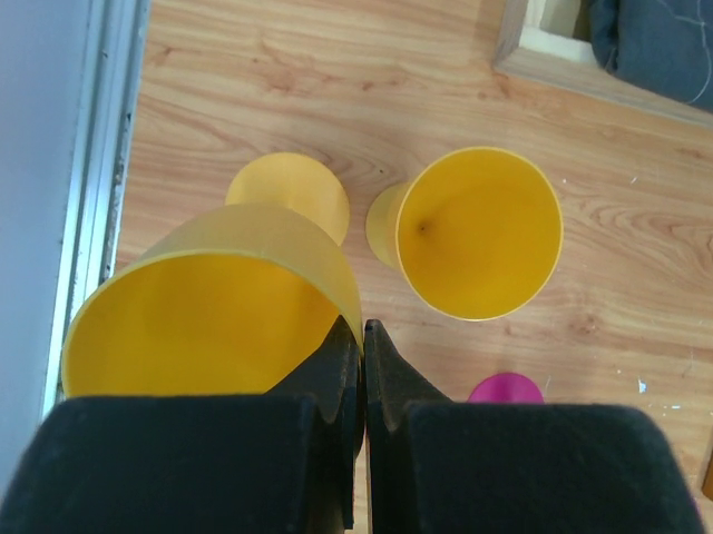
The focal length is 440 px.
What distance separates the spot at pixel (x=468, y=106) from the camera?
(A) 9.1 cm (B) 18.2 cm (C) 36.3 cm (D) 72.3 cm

C

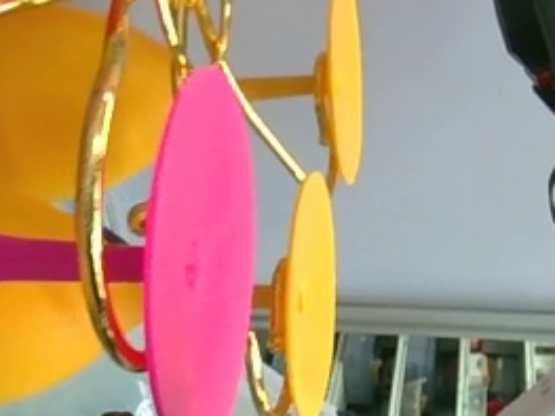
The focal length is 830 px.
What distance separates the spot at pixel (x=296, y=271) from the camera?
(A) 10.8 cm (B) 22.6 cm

B

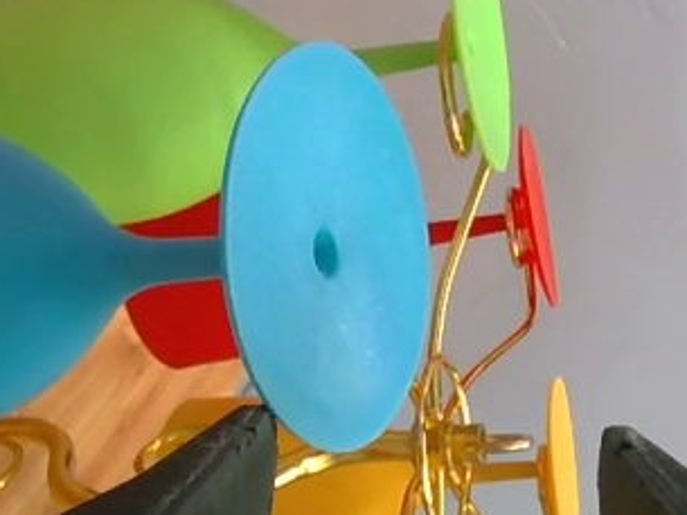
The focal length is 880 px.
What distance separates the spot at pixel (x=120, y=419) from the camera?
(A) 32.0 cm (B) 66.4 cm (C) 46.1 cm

B

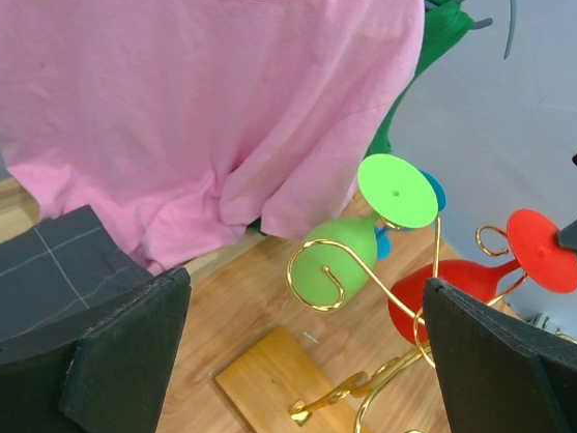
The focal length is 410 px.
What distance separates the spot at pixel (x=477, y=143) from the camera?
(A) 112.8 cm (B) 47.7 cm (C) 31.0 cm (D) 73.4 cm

D

